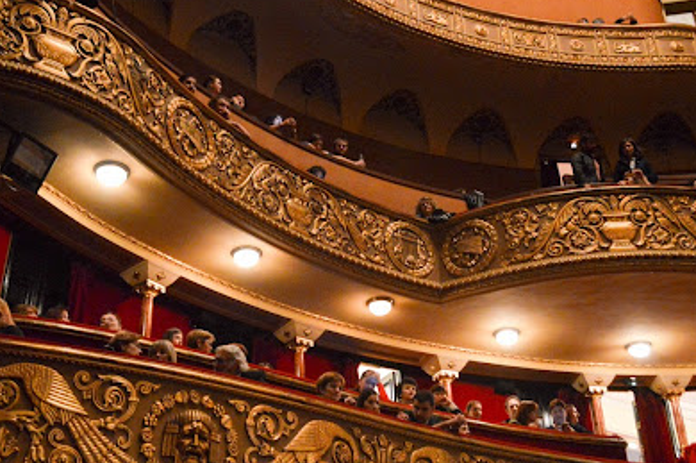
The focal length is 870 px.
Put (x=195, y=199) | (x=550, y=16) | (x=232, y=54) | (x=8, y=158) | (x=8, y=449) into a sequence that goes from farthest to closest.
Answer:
(x=550, y=16) → (x=232, y=54) → (x=195, y=199) → (x=8, y=158) → (x=8, y=449)

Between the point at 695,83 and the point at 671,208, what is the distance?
4.12 metres

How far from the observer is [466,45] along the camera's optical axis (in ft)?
39.2

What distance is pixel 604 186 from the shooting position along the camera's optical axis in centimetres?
978

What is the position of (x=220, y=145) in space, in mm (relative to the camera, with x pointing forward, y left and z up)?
(8241, 1217, 818)

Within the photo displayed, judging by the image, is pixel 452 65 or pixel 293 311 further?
pixel 452 65

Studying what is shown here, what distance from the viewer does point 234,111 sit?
962 centimetres

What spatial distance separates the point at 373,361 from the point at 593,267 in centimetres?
307

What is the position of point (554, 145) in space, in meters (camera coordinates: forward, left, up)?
(13.57, -3.20, 1.34)

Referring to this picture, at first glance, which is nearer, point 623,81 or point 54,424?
point 54,424

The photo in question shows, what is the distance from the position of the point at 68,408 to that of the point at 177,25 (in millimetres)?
6966

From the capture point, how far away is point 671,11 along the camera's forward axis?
15125 mm

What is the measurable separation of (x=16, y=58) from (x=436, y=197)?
21.5ft

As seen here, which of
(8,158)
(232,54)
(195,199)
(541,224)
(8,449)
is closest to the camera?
(8,449)

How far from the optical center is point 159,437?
483 centimetres

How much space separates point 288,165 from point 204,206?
4.25ft

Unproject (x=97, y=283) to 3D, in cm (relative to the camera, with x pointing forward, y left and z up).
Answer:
(860, 249, -51)

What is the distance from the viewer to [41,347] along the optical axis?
15.3 ft

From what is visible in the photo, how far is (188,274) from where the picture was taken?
890 centimetres

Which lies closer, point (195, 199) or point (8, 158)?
point (8, 158)

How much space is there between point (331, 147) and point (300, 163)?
183 centimetres

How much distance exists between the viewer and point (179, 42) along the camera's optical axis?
10.7 metres

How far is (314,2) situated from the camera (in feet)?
36.0
